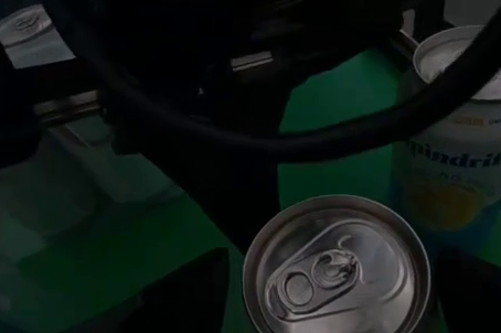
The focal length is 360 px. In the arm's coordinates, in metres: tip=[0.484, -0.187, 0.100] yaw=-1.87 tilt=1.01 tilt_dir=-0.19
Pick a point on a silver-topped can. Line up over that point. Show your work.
Silver-topped can: at (336, 289)
Spot straight below the gripper: (323, 261)
Error right in the image ≈ 0.003 m
Error up in the image ≈ -0.009 m
Image right, in the arm's axes = (cos(yaw), sin(yaw)) = (cos(-1.87), sin(-1.87)) = (-0.295, -0.956)
Image up, in the arm's axes = (-sin(yaw), cos(yaw)) = (0.956, -0.295)
Move = error right * image right + error up * image up = 0.003 * (-0.295, -0.956) + (-0.009) * (0.956, -0.295) = (-0.009, 0.000) m
Goal = tip + move = (0.484, -0.187) + (-0.009, 0.000) = (0.475, -0.187) m
Length of the move = sqrt((-0.009)^2 + 0.000^2) = 0.009 m
Already lined up (within 0.02 m)? 0.009 < 0.02, so yes
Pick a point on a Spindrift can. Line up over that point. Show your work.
Spindrift can: at (475, 121)
Spot straight below the gripper: (323, 261)
Error right in the image ≈ 0.062 m
Error up in the image ≈ 0.059 m
Image right, in the arm's axes = (cos(yaw), sin(yaw)) = (cos(-1.87), sin(-1.87)) = (-0.295, -0.956)
Image up, in the arm's axes = (-sin(yaw), cos(yaw)) = (0.956, -0.295)
Move = error right * image right + error up * image up = 0.062 * (-0.295, -0.956) + 0.059 * (0.956, -0.295) = (0.038, -0.077) m
Goal = tip + move = (0.484, -0.187) + (0.038, -0.077) = (0.522, -0.264) m
Length of the move = sqrt(0.038^2 + (-0.077)^2) = 0.086 m
Already lined up (within 0.02 m)? 0.086 >= 0.02, so no
